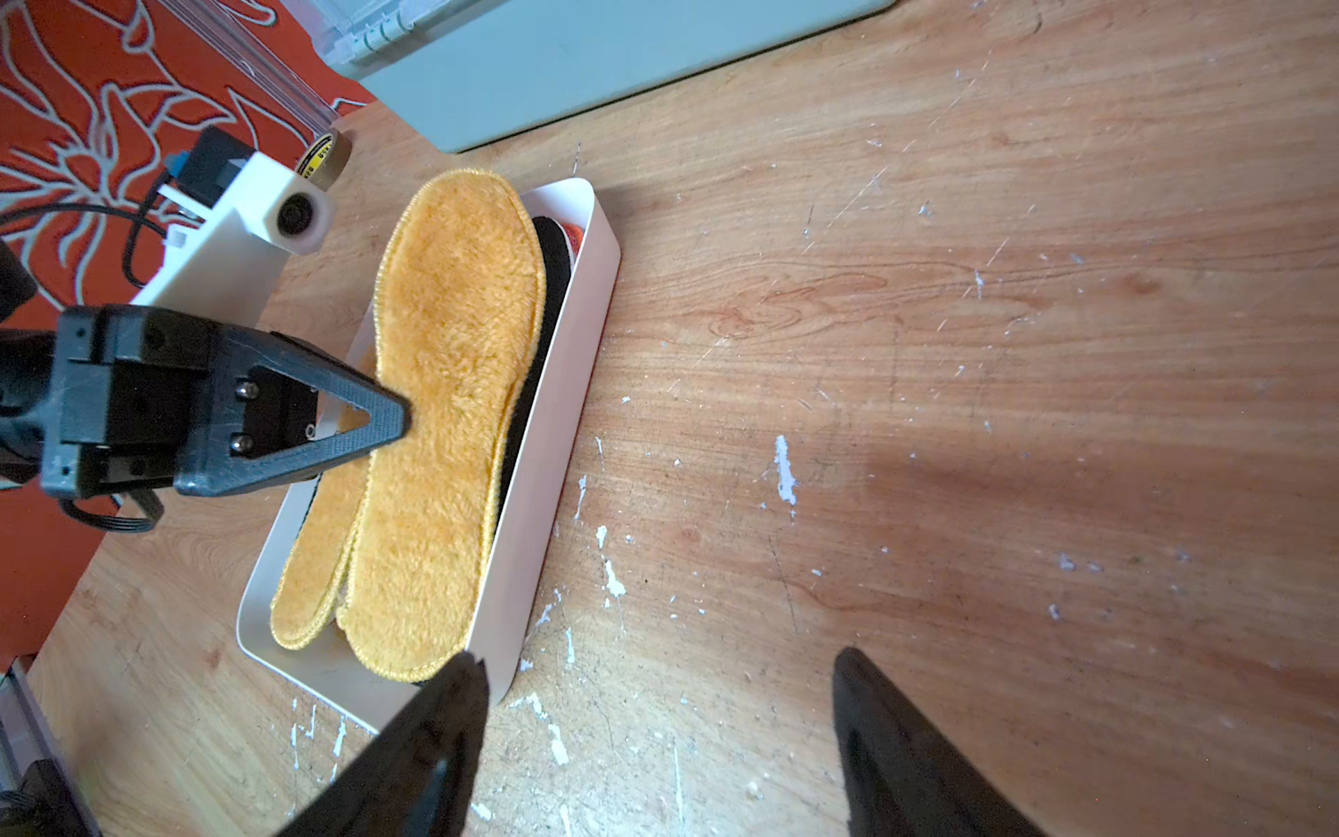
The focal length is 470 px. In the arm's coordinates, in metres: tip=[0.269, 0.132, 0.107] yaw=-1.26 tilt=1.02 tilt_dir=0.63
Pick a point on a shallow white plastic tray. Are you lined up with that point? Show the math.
Shallow white plastic tray: pixel (572, 405)
Going straight down, the gripper lands at: (775, 672)
Offset right in the picture ≈ -0.093 m
Offset up in the picture ≈ 0.117 m
Picture right, in the arm's axes = (cos(yaw), sin(yaw)) = (cos(-1.26), sin(-1.26)) = (0.306, -0.952)
Picture up, in the arm's axes = (-sin(yaw), cos(yaw)) = (0.952, 0.306)
Move = offset right × picture right + offset up × picture up = -0.093 × (0.306, -0.952) + 0.117 × (0.952, 0.306) = (0.083, 0.124) m
New position = tip + move = (0.269, 0.132) + (0.083, 0.124) = (0.352, 0.256) m
Length of the move = √(0.083² + 0.124²) = 0.149 m
Lined up (within 0.02 m)? 0.149 ≥ 0.02, so no
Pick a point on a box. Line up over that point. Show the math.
Box: pixel (558, 464)
Going straight down, the gripper lands at: (775, 672)
Offset right in the picture ≈ -0.100 m
Offset up in the picture ≈ 0.087 m
Picture right, in the arm's axes = (cos(yaw), sin(yaw)) = (cos(-1.26), sin(-1.26)) = (0.306, -0.952)
Picture up, in the arm's axes = (-sin(yaw), cos(yaw)) = (0.952, 0.306)
Move = offset right × picture right + offset up × picture up = -0.100 × (0.306, -0.952) + 0.087 × (0.952, 0.306) = (0.052, 0.122) m
New position = tip + move = (0.269, 0.132) + (0.052, 0.122) = (0.321, 0.254) m
Length of the move = √(0.052² + 0.122²) = 0.133 m
Already lined up (within 0.02 m)? 0.133 ≥ 0.02, so no
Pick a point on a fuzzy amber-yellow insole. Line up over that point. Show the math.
Fuzzy amber-yellow insole: pixel (448, 405)
Going straight down, the gripper lands at: (775, 672)
Offset right in the picture ≈ -0.132 m
Offset up in the picture ≈ 0.104 m
Picture right, in the arm's axes = (cos(yaw), sin(yaw)) = (cos(-1.26), sin(-1.26)) = (0.306, -0.952)
Picture up, in the arm's axes = (-sin(yaw), cos(yaw)) = (0.952, 0.306)
Move = offset right × picture right + offset up × picture up = -0.132 × (0.306, -0.952) + 0.104 × (0.952, 0.306) = (0.059, 0.157) m
New position = tip + move = (0.269, 0.132) + (0.059, 0.157) = (0.328, 0.289) m
Length of the move = √(0.059² + 0.157²) = 0.168 m
Already lined up (within 0.02 m)? 0.168 ≥ 0.02, so no
